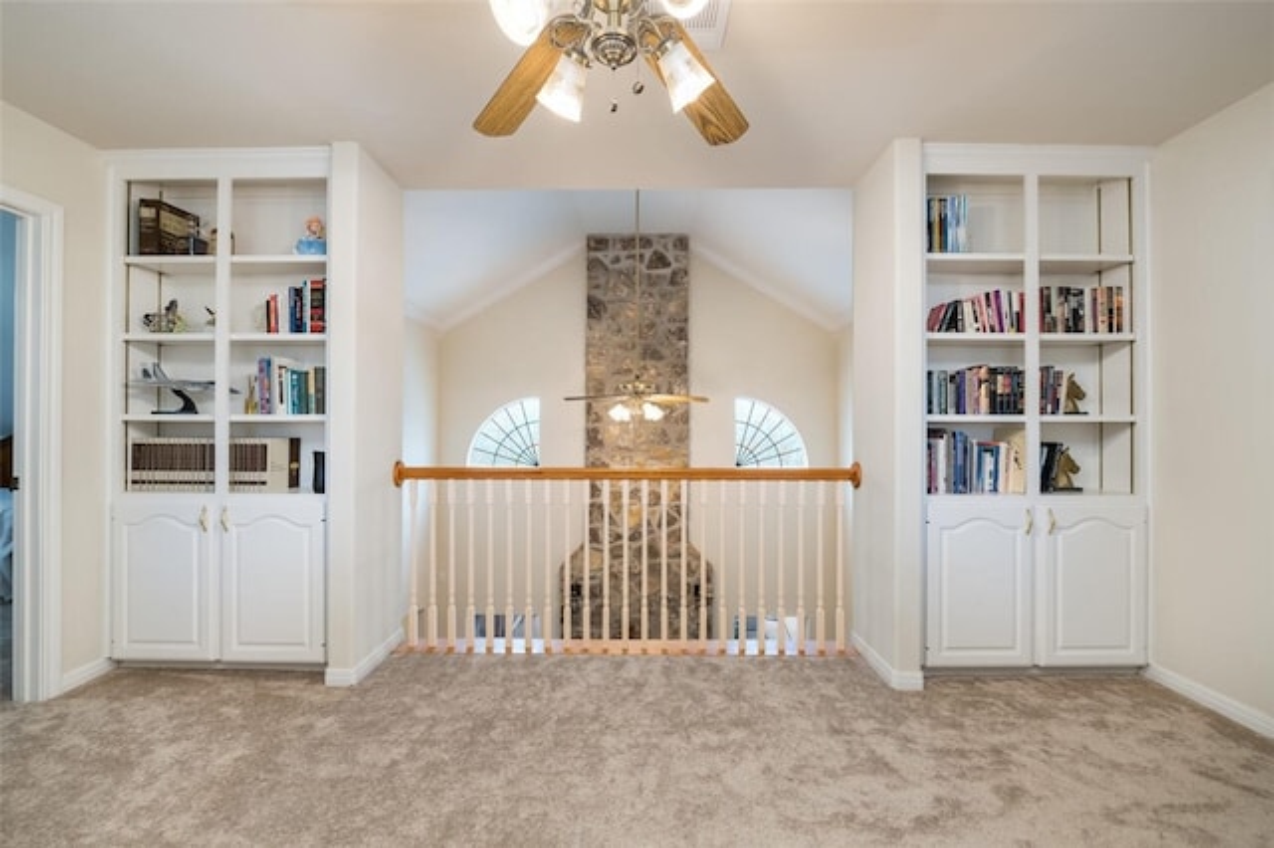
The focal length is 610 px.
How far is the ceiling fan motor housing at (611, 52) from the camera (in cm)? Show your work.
Edge pixels: (590, 51), (637, 51)
Physical size ≈ 10.5 cm
Apparent size = 637 - 590 = 47 px
Distance from the camera = focal length × physical size / apparent size = 610 × 10.5 / 47 = 136.3 cm
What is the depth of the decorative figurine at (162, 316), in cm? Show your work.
Edge pixels: (142, 323), (185, 323)
Physical size ≈ 20.3 cm
Apparent size = 185 - 142 = 43 px
Distance from the camera = focal length × physical size / apparent size = 610 × 20.3 / 43 = 288.0 cm
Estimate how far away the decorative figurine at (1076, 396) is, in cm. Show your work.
Edge pixels: (1072, 373), (1070, 414)
Physical size ≈ 18.8 cm
Apparent size = √((1072 - 1070)² + (414 - 373)²) = 41 px
Distance from the camera = focal length × physical size / apparent size = 610 × 18.8 / 41 = 279.7 cm
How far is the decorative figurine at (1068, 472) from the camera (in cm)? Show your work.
Edge pixels: (1066, 447), (1067, 491)
Physical size ≈ 20.6 cm
Apparent size = √((1067 - 1066)² + (491 - 447)²) = 44 px
Distance from the camera = focal length × physical size / apparent size = 610 × 20.6 / 44 = 285.6 cm
